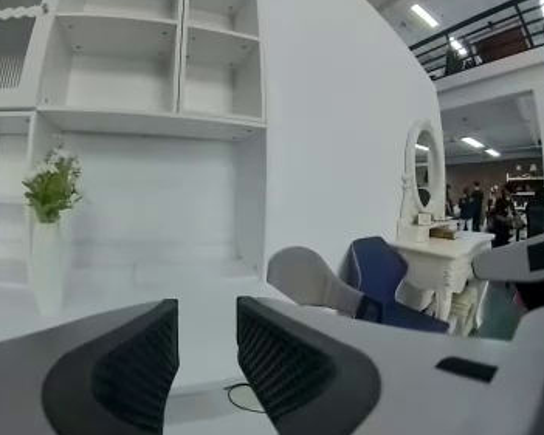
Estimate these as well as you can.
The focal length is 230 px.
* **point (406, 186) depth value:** 1.6m
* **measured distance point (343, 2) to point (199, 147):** 1.5m
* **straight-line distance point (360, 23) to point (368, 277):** 1.6m
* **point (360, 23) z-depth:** 1.3m
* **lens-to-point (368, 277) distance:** 1.3m
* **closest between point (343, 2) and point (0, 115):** Point (0, 115)
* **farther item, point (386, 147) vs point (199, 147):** Point (386, 147)
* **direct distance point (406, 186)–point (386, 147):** 0.3m
